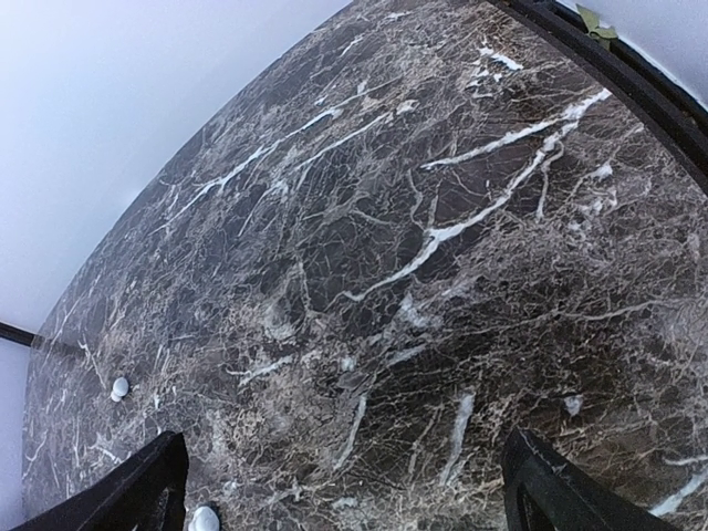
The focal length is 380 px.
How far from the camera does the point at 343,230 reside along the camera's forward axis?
0.751 feet

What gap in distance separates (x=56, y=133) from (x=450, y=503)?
0.598m

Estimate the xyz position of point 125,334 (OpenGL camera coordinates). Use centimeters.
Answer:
(-23.7, -7.4, -36.2)

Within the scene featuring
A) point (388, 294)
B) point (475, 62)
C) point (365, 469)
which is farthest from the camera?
point (475, 62)

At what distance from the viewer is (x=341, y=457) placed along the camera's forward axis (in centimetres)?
17.4

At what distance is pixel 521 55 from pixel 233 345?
10.63 inches

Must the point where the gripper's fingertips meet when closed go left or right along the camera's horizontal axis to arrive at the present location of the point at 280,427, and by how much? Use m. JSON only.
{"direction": "left", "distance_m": 0.037}

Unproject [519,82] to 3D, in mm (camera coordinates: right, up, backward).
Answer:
(104, 109, -191)

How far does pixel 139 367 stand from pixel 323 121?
11.04 inches

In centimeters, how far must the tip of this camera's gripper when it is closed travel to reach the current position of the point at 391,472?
8.0

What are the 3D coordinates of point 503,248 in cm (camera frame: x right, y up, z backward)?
(7.4, 0.8, -16.5)

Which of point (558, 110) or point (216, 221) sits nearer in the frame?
point (558, 110)

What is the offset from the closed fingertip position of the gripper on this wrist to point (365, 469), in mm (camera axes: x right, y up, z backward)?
(10, -45, -70)

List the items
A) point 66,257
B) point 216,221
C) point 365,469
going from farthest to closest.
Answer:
point 66,257
point 216,221
point 365,469

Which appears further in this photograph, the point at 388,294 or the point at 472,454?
the point at 388,294

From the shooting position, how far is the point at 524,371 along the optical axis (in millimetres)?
141

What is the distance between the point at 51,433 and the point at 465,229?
67.1cm

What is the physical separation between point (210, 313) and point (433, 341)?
18.0 cm

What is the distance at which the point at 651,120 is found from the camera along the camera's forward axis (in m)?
0.149

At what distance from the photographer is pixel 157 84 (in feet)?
1.327

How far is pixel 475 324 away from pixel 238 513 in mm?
181

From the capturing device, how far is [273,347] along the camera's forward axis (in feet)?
0.745

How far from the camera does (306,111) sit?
30.5 centimetres

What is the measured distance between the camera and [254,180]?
30.8 centimetres

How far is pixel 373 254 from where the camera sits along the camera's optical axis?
209 millimetres

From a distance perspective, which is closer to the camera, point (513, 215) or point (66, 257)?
point (513, 215)

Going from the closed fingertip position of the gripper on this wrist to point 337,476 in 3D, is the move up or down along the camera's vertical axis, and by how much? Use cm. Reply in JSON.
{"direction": "down", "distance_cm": 5.3}
